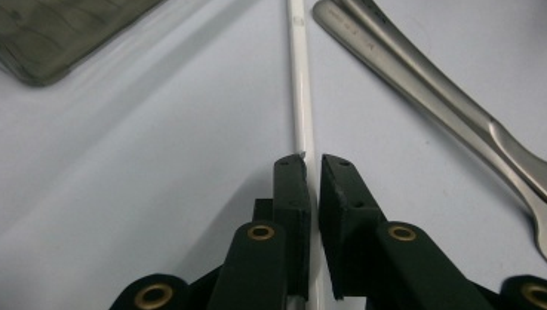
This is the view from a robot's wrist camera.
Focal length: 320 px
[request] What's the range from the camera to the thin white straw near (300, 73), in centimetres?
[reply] 14.0 centimetres
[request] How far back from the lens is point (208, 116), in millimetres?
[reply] 127 millimetres
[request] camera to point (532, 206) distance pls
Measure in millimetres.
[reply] 120 millimetres
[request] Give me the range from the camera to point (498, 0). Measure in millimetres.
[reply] 182 millimetres
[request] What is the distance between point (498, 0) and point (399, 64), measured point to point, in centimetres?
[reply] 9.4 centimetres
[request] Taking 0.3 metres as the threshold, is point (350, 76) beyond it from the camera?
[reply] no
